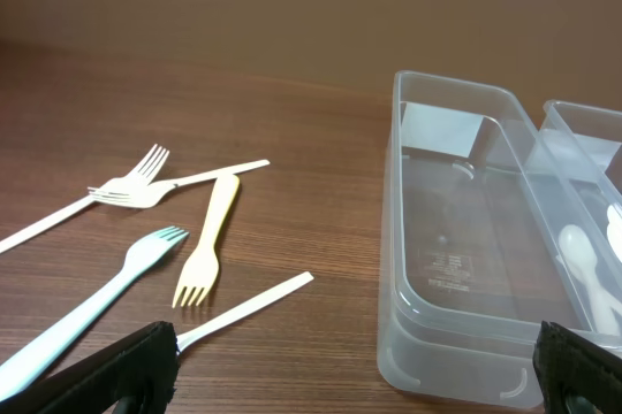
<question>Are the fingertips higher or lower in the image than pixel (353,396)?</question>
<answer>In the image, the fingertips appear higher than pixel (353,396).</answer>
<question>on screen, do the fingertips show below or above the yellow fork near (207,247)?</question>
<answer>The fingertips appear below the yellow fork near (207,247) in the photo.</answer>
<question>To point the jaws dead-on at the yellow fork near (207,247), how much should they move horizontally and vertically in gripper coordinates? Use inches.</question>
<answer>You'd move 4.7 in to the left and 3.5 in down.</answer>
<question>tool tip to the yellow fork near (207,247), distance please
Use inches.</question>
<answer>About 9.3 in straight-line.</answer>
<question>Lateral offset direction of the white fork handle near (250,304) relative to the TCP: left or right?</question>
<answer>Looks like left.</answer>
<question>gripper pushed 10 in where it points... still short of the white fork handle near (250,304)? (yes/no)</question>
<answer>no</answer>
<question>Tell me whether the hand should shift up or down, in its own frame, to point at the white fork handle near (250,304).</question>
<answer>It's down in the gripper's frame.</answer>
